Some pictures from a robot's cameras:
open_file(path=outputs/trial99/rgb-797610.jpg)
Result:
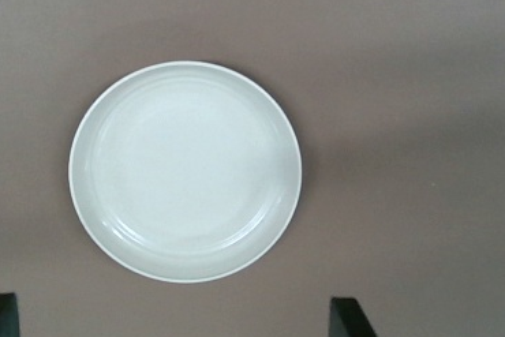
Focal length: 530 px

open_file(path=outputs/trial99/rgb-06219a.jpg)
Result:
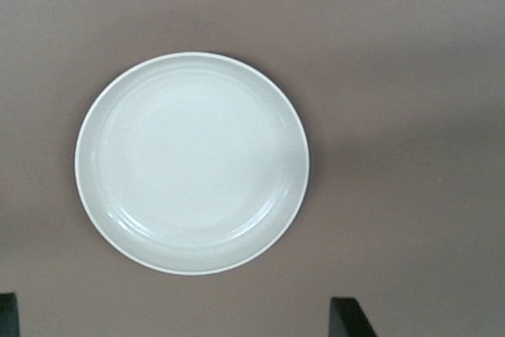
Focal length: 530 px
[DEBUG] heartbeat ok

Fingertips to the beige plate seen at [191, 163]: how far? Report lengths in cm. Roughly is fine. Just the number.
31
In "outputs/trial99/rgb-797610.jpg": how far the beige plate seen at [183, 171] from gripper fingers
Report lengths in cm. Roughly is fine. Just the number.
31
